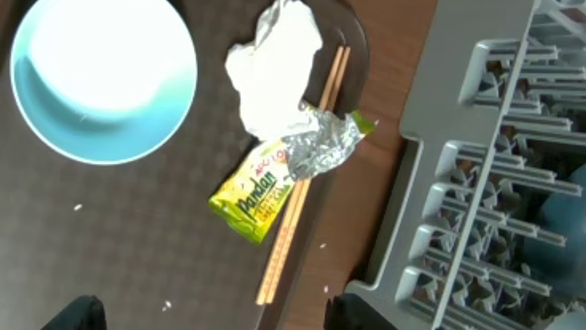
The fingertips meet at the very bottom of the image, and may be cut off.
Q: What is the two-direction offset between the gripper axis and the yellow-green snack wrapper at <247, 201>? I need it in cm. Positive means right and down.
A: [2.5, 16.7]
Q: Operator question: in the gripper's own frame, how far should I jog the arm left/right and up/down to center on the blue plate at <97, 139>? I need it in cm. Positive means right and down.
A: [-8.3, 8.8]
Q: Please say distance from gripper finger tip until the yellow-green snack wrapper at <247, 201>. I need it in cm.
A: 34.2
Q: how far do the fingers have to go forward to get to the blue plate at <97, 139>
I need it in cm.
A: 25.4
